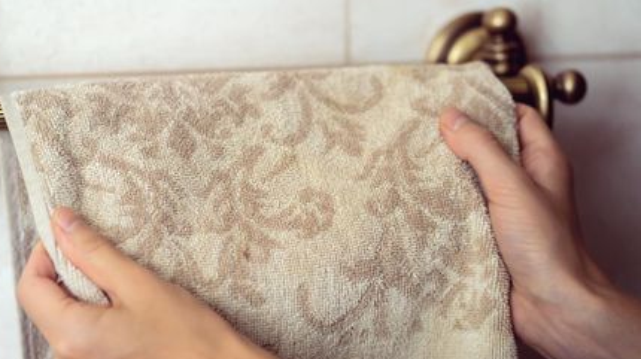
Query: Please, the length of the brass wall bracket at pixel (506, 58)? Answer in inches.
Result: Looks like 3.8 in.
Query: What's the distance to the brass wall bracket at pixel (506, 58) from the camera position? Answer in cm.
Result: Maybe 70.5 cm.
